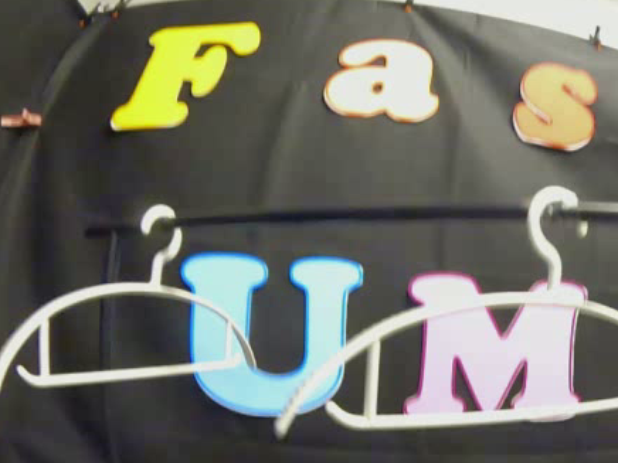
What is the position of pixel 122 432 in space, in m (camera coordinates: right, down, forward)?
(-0.393, 0.390, 0.746)

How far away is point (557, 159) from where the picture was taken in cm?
84.3

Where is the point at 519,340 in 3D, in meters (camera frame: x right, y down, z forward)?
(0.374, 0.222, 0.727)

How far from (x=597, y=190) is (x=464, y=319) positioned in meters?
0.439

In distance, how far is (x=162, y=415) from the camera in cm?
74.9

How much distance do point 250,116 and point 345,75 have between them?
22.0cm

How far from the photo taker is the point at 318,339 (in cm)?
76.6

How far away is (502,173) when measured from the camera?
2.755ft

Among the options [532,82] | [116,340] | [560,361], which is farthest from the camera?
[532,82]

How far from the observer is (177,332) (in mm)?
799

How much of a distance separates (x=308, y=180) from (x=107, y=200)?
43.1cm

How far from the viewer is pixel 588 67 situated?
3.019 feet

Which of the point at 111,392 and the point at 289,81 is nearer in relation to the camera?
the point at 111,392

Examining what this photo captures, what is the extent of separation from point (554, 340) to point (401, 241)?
0.358 meters

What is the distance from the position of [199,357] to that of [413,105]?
2.257ft

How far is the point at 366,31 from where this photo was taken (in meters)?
0.988

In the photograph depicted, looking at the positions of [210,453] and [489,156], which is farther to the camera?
[489,156]

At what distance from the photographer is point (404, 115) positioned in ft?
2.937

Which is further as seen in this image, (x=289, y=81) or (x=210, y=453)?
(x=289, y=81)

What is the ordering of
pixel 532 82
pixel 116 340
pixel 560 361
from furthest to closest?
pixel 532 82
pixel 116 340
pixel 560 361

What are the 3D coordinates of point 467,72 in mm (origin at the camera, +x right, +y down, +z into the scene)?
(319, -419, 931)

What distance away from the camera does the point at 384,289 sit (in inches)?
30.86

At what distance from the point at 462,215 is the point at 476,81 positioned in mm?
739
